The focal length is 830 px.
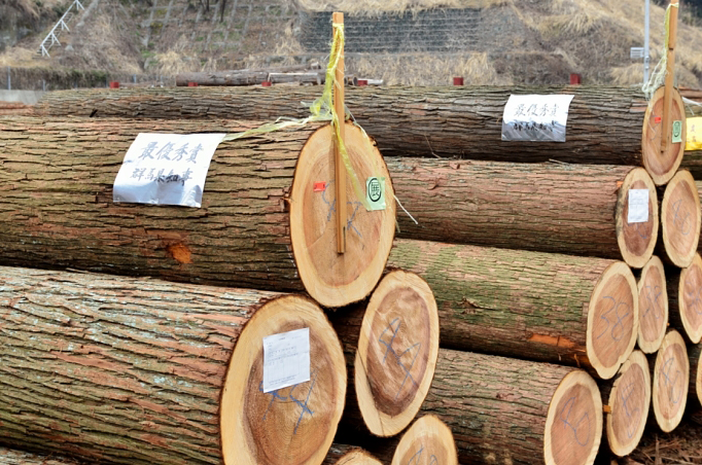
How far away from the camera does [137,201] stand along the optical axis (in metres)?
3.12

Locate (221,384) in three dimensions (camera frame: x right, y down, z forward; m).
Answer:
(-0.38, 0.45, 2.46)

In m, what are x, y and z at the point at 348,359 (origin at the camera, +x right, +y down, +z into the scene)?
(-0.01, 0.48, 3.15)

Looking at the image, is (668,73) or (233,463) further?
(668,73)

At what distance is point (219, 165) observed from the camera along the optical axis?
304 centimetres

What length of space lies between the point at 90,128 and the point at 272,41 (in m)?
29.8

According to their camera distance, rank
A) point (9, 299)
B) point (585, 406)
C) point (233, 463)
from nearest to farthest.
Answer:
1. point (233, 463)
2. point (9, 299)
3. point (585, 406)

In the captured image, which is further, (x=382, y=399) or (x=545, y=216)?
(x=545, y=216)

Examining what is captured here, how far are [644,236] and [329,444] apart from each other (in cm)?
271

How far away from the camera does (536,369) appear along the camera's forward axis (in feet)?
14.3

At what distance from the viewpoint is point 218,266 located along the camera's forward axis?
9.78 ft

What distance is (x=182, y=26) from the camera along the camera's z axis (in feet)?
115

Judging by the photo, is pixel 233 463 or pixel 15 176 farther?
pixel 15 176

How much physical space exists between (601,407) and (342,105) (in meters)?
2.53

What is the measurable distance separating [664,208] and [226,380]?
3491 millimetres

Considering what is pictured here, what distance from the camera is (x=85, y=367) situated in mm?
2686

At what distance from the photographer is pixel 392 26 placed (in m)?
31.2

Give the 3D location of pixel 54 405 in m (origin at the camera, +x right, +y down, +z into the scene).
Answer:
(-0.97, 0.56, 2.73)

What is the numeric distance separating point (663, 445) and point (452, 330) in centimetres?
180

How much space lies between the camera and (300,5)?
111 ft

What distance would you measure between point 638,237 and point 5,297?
3390mm

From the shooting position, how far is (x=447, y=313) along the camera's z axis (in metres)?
4.67

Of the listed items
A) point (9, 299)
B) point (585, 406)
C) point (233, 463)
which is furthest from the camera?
point (585, 406)
